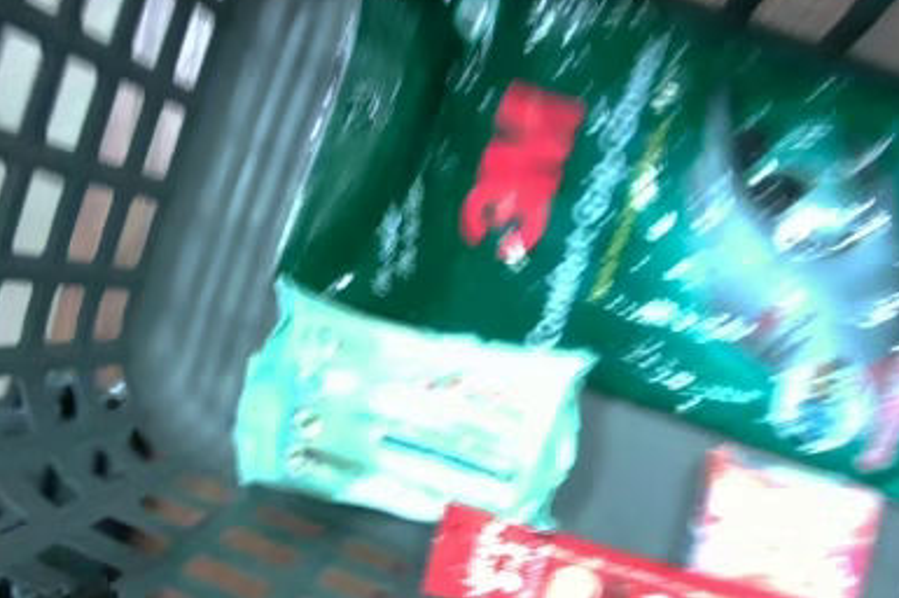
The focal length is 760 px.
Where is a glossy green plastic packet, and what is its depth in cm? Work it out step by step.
Pixel: (848, 267)
Edges: (666, 410), (788, 54)
Apparent span = √((788 − 666)² + (410 − 54)²) = 376 px
Physical span ≈ 13.2 cm
Depth = focal length × physical span / apparent span = 760 × 13.2 / 376 = 26.7 cm
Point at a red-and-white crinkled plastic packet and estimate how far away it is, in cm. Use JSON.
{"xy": [514, 568], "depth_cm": 26.3}
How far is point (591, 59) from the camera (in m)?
0.269
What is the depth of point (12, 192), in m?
0.220
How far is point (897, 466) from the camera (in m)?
0.268
